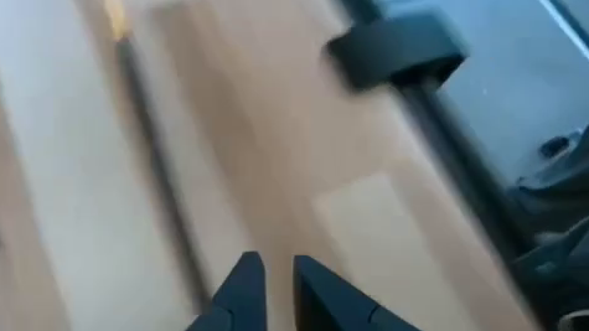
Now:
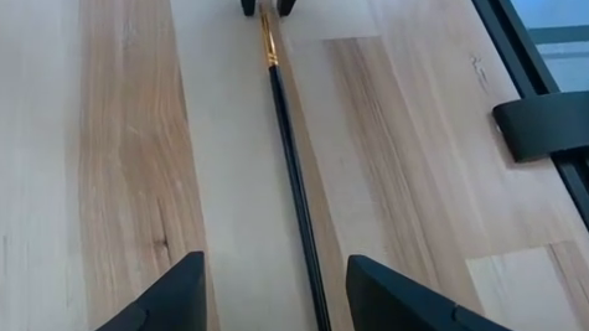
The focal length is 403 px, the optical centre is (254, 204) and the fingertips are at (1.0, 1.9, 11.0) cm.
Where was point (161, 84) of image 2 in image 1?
out of view
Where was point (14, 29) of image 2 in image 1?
out of view
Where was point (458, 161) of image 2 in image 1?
[295, 102]
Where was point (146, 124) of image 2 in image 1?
out of view
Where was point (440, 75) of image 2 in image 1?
[271, 20]
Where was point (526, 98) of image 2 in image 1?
[358, 28]
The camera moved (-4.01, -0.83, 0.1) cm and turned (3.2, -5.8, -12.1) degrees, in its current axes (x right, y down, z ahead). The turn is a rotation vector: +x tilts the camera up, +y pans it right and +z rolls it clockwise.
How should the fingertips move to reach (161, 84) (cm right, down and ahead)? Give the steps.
Match in image 1: out of view, so can't triangulate
Depth by eye: about 15.4 cm
Right of the camera = (x - centre x) * depth / focal length = (161 - 254) * 15.4 / 403 = -3.6 cm
Down from the camera = (y - centre y) * depth / focal length = (84 - 204) * 15.4 / 403 = -4.6 cm
From the fingertips = (right, down, depth) - fingertips = (-3.6, -4.6, 15.4) - (1.0, 1.9, 11.0) = (-4.6, -6.5, 4.4) cm
Between the fingers? no
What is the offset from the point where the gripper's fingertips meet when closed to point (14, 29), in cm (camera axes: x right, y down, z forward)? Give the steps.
Match in image 1: out of view, so can't triangulate
Depth by eye: about 15.6 cm
Right of the camera: about -9.4 cm
Down from the camera: about -6.9 cm
From the fingertips = (right, down, depth) - fingertips = (-9.4, -6.9, 15.6) - (1.0, 1.9, 11.0) = (-10.4, -8.8, 4.6) cm
Between the fingers? no
